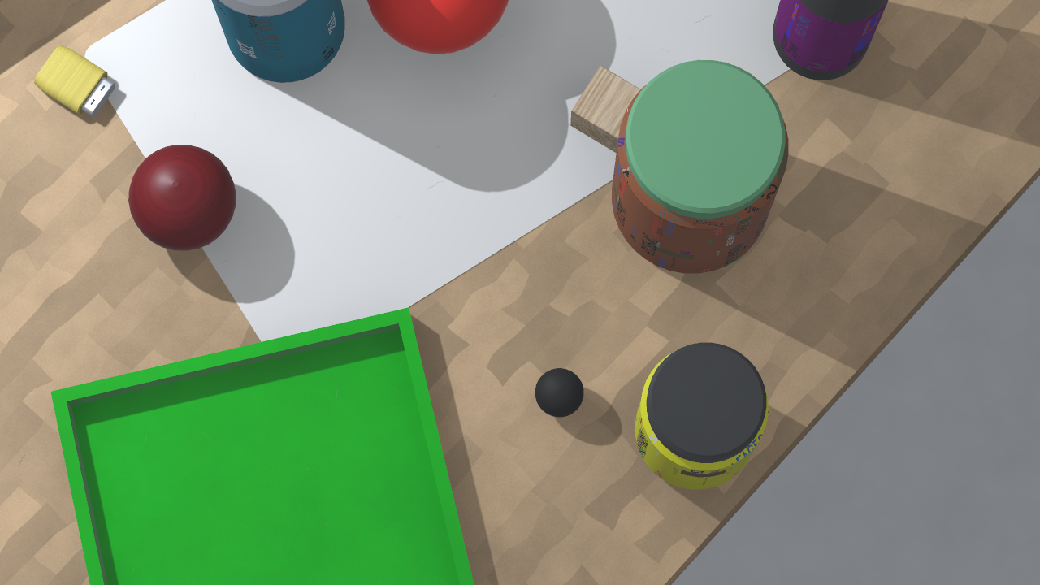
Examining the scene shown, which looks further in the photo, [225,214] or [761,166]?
[225,214]

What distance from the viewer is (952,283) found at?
91.34 inches

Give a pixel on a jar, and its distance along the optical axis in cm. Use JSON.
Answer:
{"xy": [698, 166], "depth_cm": 125.2}

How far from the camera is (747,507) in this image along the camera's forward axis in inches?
89.64

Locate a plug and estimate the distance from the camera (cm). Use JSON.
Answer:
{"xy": [75, 81], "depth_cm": 138.2}

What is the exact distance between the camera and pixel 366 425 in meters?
1.35

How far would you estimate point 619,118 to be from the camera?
135.9 cm

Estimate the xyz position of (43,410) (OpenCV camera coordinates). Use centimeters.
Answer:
(-25.4, 6.3, 135.7)

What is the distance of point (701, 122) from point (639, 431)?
16.9 centimetres

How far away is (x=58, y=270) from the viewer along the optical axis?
1.37 meters

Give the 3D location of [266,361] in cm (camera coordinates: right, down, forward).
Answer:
(-13.5, 3.7, 135.9)

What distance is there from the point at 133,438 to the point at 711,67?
366 millimetres

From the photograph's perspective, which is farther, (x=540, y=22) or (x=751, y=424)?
(x=540, y=22)

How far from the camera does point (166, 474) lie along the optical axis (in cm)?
134.6

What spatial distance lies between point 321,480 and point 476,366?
10.3cm

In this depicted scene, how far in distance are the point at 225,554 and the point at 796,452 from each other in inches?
40.65

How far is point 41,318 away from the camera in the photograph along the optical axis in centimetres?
136.8

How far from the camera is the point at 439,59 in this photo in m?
1.40

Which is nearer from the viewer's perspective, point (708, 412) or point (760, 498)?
point (708, 412)
